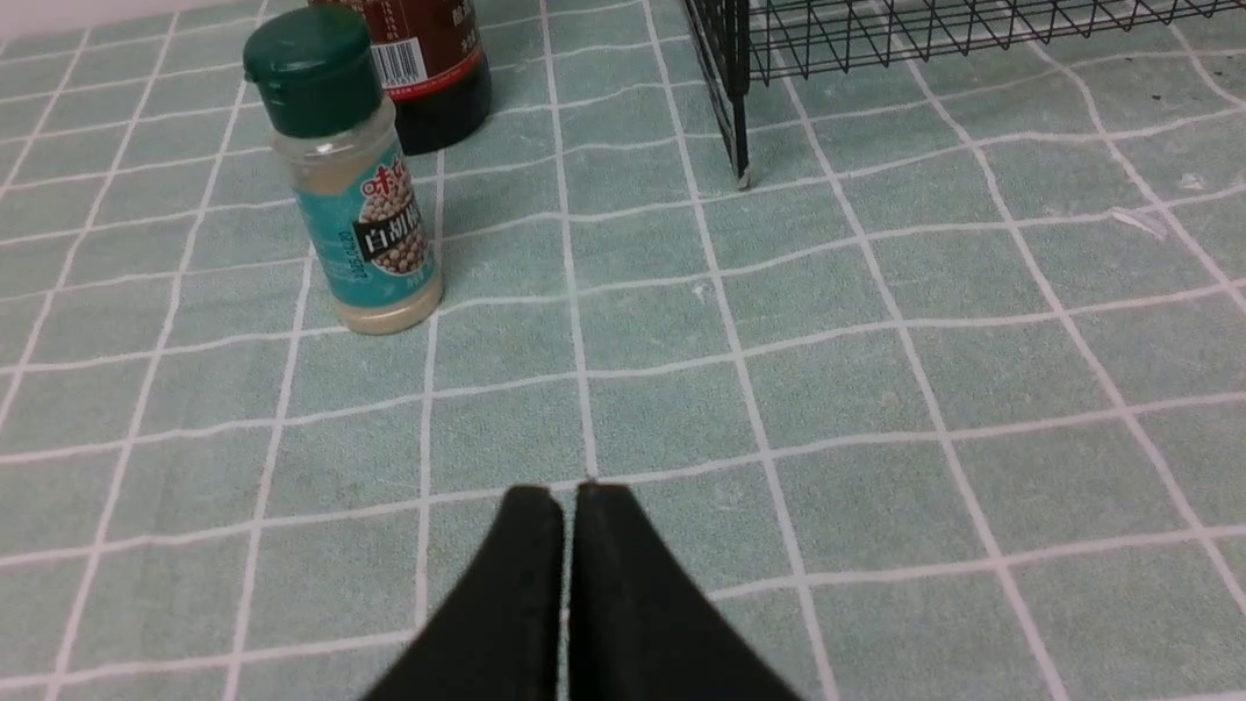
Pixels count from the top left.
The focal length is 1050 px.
the shaker aperture needed	3.4 cm
max dimension of the shaker	10.6 cm
range to the shaker	30.9 cm
